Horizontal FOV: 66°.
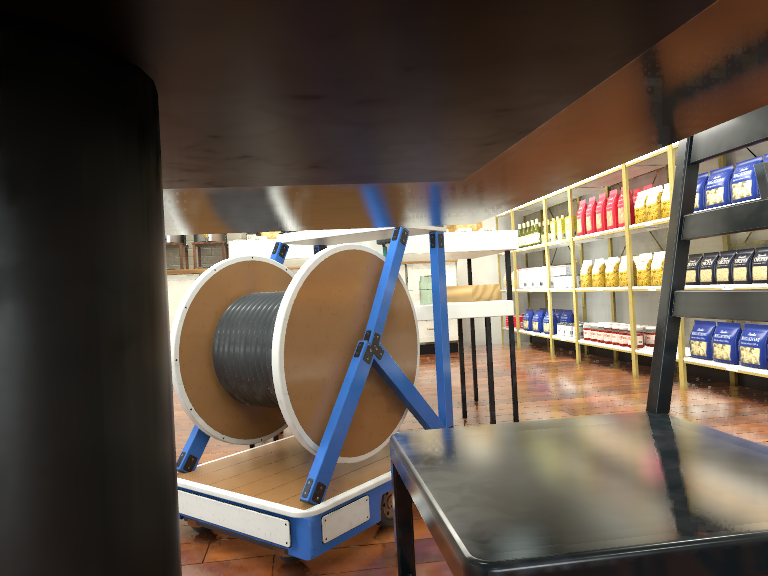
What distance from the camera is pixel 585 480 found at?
20.56 inches

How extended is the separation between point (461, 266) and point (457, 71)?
239.01 inches

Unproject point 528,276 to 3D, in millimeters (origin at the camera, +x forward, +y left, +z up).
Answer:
(5402, -1315, 105)

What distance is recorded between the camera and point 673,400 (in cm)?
298.1

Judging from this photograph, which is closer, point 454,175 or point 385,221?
point 454,175

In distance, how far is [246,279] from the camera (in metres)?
1.780

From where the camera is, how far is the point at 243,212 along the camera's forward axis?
657 mm

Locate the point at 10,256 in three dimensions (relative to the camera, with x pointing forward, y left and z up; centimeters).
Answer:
(14.7, 9.3, 0.8)

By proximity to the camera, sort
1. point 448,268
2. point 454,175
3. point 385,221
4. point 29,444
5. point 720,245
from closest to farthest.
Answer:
point 29,444 < point 454,175 < point 385,221 < point 720,245 < point 448,268

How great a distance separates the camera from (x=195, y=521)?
156.2cm

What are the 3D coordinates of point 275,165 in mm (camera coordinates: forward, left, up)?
(327, 60, 68)

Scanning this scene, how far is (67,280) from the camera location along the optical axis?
0.507 ft

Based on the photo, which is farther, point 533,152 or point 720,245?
point 720,245

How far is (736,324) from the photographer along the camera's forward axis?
2.892m

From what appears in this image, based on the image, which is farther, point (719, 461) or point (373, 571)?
point (373, 571)

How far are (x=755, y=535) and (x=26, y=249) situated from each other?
1.503 ft

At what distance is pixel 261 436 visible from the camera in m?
1.800

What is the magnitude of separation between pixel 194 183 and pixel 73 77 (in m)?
0.212

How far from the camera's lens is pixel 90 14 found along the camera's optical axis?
147 mm

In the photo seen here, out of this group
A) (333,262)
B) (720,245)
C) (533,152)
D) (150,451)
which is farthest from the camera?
(720,245)

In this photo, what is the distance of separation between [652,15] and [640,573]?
35.6 centimetres

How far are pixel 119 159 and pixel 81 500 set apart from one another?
3.65 inches

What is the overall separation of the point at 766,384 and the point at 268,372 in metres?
2.774
